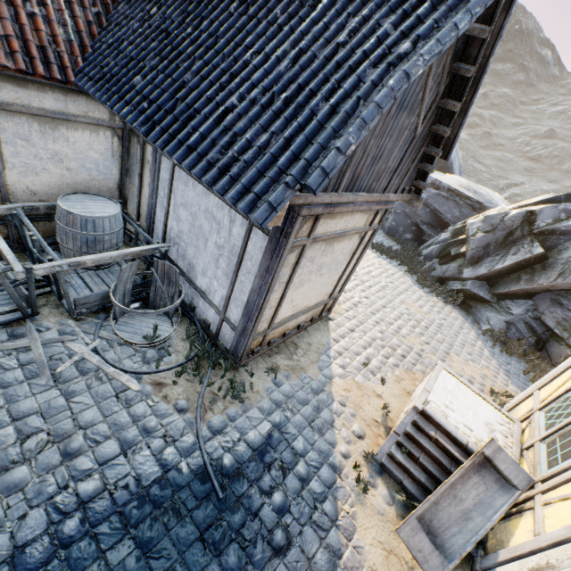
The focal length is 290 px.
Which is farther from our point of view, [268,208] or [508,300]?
[508,300]

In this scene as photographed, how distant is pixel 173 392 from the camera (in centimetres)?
416

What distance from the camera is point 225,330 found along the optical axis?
489cm

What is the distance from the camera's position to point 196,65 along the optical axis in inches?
140

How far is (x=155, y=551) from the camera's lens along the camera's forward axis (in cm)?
282

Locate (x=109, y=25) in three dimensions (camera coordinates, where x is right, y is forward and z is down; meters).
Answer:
(-2.86, 4.64, -4.23)

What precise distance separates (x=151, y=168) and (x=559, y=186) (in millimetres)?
57148

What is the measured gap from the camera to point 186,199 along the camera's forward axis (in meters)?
4.74

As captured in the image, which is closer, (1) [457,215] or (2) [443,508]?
(2) [443,508]

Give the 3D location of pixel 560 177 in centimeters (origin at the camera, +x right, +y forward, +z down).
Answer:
(4200, 4356, -1640)

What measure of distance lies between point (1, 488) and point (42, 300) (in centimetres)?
277

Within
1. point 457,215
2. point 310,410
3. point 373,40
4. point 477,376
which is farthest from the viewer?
point 457,215

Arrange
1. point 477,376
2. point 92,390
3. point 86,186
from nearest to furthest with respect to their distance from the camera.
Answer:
point 92,390 → point 86,186 → point 477,376

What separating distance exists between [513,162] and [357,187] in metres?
56.7

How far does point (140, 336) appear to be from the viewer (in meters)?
4.68

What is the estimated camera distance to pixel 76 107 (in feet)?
15.1

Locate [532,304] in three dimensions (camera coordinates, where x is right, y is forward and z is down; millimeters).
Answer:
(8060, 9328, 627)

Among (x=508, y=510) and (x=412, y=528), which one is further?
(x=508, y=510)

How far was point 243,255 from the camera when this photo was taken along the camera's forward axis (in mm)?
4129

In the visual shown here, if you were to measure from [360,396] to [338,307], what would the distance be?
263 cm

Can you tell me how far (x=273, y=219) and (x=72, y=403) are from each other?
3.46m

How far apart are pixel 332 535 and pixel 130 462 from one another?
2.55 metres

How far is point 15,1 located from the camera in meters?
3.87
